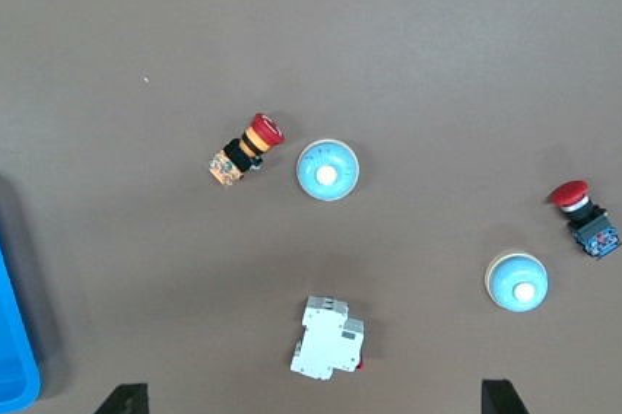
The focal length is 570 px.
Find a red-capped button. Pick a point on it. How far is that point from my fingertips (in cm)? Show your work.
Where the fingertips would meet: at (315, 392), depth ~ 16.4 cm
Red-capped button: at (571, 191), depth ~ 56.4 cm
Ahead = object depth - fingertip depth = 56.4 - 16.4 = 40.0 cm
Right of the fingertips ~ 23.0 cm
Down from the fingertips ~ -5.5 cm
Distance = sqrt(ahead**2 + right**2 + down**2) = sqrt(40.0**2 + 23.0**2 + (-5.5)**2) = 46.5 cm
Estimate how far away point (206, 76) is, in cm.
58.0
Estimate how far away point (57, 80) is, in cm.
58.3
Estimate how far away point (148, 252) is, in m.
0.611
